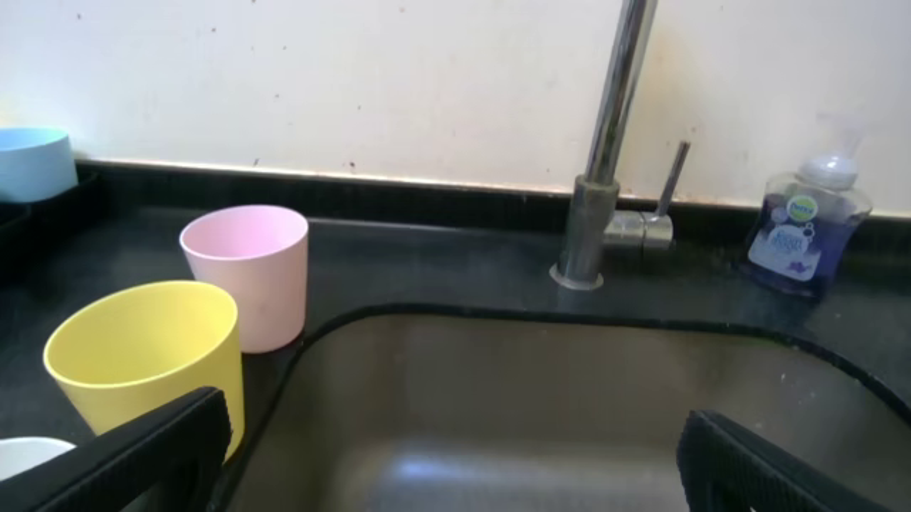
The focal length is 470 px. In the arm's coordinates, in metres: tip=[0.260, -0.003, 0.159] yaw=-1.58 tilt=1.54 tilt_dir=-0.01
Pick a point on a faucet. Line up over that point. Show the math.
Faucet: at (612, 142)
Where the gripper would land: below the image
Gap right in the image ≈ 0.122 m
Gap up in the image ≈ 0.299 m
Image right, in the arm's axes = (cos(yaw), sin(yaw)) = (cos(-1.58), sin(-1.58)) = (-0.009, -1.000)
Image up, in the arm's axes = (-sin(yaw), cos(yaw)) = (1.000, -0.009)
Move = gap right × image right + gap up × image up = 0.122 × (-0.009, -1.000) + 0.299 × (1.000, -0.009) = (0.298, -0.125) m
New position = tip + move = (0.260, -0.003) + (0.298, -0.125) = (0.558, -0.128) m
Length of the move = √(0.298² + (-0.125)²) = 0.323 m
Lined up already (within 0.02 m)? 0.323 ≥ 0.02, so no
